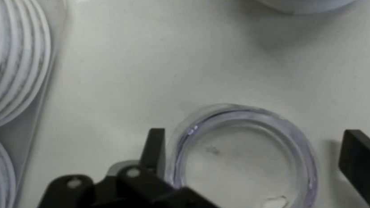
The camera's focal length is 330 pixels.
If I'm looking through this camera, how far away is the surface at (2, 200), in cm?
19.0
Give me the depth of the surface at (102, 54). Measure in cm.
18.5
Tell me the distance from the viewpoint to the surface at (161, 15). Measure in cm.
17.6
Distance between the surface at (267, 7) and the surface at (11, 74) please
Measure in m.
0.128
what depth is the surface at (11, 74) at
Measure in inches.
6.1
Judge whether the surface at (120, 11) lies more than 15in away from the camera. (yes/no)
No.
